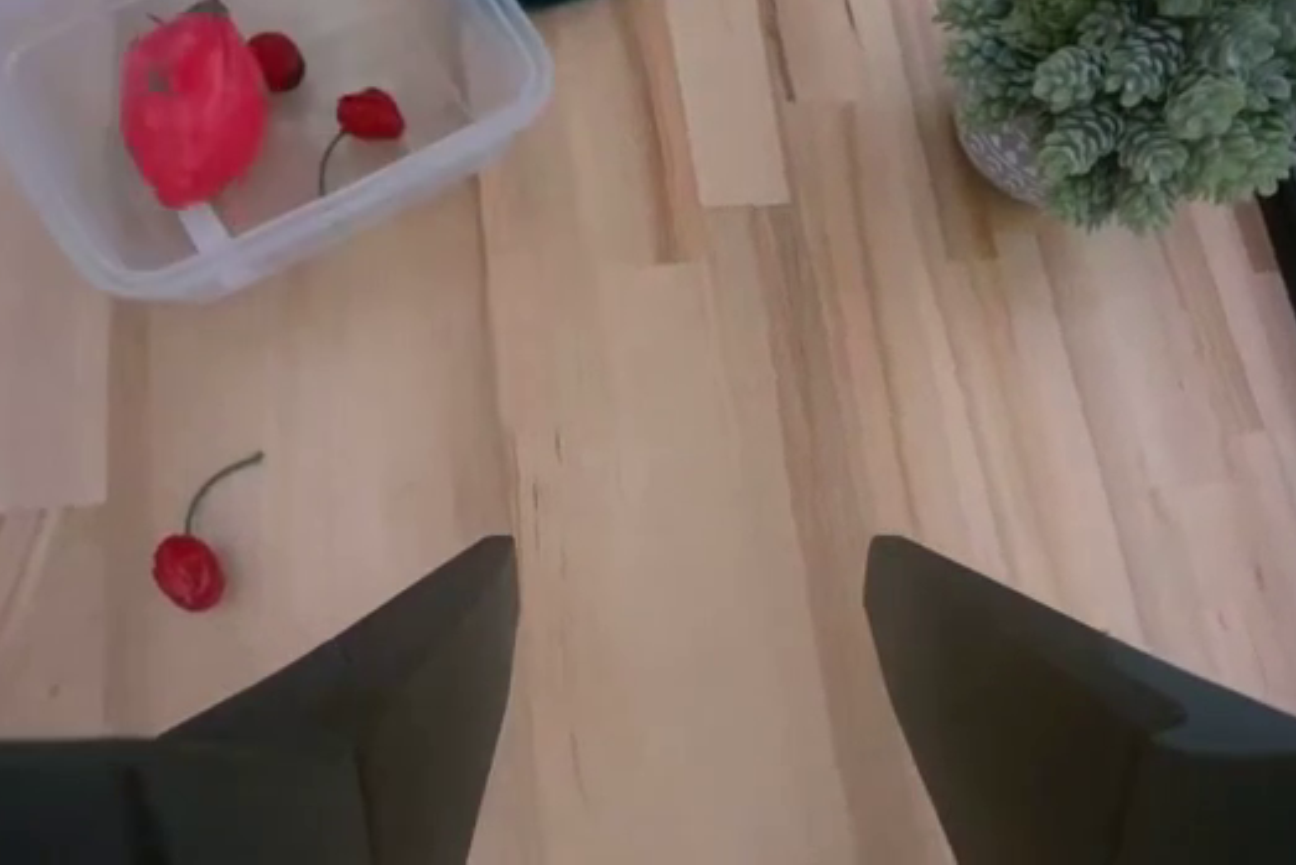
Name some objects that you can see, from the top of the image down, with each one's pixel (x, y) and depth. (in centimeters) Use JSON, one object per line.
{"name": "red cherry", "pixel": [281, 60], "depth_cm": 31.5}
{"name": "red cherry", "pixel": [370, 112], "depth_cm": 31.0}
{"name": "red cherry", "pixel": [187, 568], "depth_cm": 25.9}

